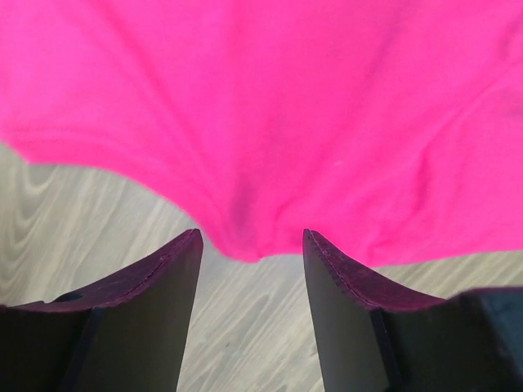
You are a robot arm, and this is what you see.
how far to the pink cloth @ <358, 122> from the fingertips
Use metres. Answer in JSON.
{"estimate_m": 0.121}

